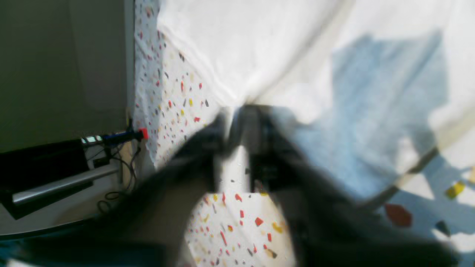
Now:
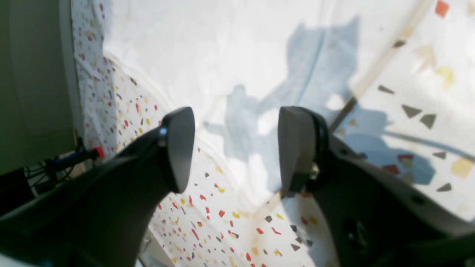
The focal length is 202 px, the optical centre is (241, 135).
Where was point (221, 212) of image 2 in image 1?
[258, 220]
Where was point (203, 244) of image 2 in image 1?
[230, 252]
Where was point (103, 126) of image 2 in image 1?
[150, 107]
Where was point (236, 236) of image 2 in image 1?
[274, 254]
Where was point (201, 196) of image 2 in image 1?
[236, 196]
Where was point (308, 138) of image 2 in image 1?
moved
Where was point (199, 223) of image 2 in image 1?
[229, 227]
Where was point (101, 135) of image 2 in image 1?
[147, 117]
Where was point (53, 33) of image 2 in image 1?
[119, 14]
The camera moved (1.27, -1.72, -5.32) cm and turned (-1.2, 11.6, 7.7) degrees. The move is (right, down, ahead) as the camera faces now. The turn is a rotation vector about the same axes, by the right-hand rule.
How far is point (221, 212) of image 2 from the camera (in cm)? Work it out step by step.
Same point in image 1: (258, 220)
Lens distortion: small
With the camera's turn undone = (258, 220) rotated by (1.2, -11.6, -7.7) degrees = (228, 215)
Parallax in x = 228 − 221 = 7 px, too small to triangulate
Depth ≈ 27.0 cm
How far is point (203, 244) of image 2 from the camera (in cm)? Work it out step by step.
Same point in image 1: (230, 252)
Lens distortion: small
With the camera's turn undone = (230, 252) rotated by (1.2, -11.6, -7.7) degrees = (204, 252)
Parallax in y = 252 − 244 = 8 px, too small to triangulate
Depth ≈ 33.2 cm
